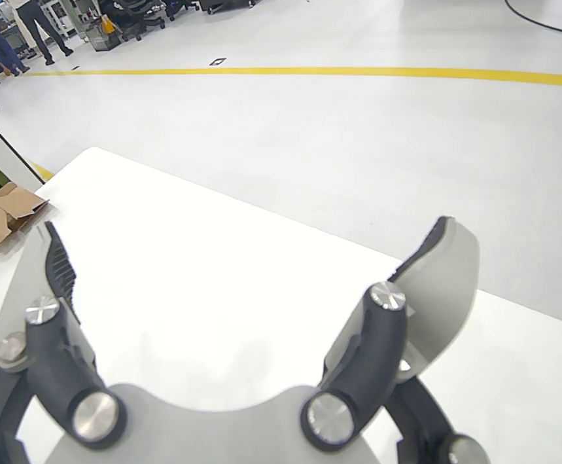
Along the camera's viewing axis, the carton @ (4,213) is 51 centimetres out.
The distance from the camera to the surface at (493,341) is 29 centimetres.
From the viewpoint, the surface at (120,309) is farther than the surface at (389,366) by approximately 31 centimetres.
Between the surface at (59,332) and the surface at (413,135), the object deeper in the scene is the surface at (413,135).
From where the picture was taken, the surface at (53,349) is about 6 centimetres away.
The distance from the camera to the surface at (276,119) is 170 centimetres.
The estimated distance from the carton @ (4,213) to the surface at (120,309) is 37 centimetres.
